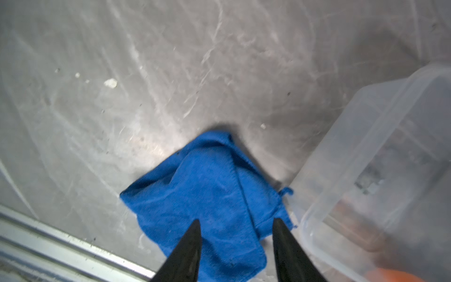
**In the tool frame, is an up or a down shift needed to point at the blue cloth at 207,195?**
down

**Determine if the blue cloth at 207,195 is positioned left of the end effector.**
Yes

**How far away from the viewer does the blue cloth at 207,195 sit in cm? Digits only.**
18.2

